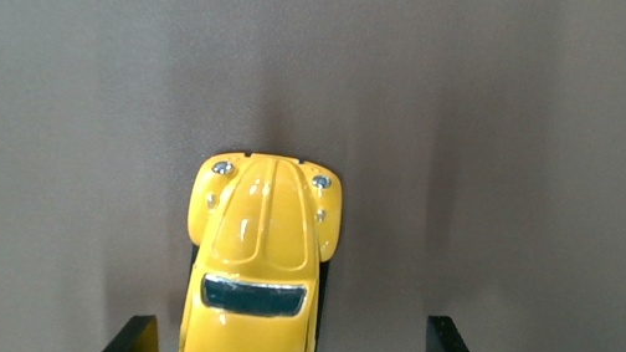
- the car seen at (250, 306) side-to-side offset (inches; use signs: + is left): 0.4
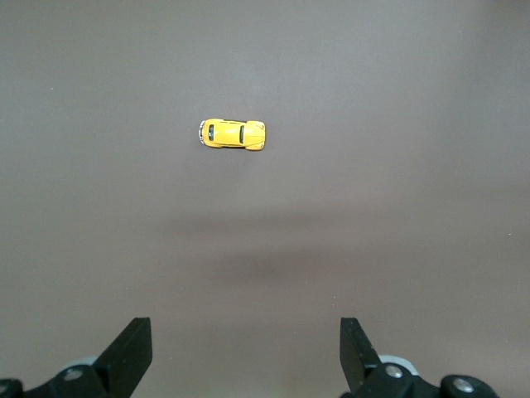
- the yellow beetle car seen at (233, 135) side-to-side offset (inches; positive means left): 1.8
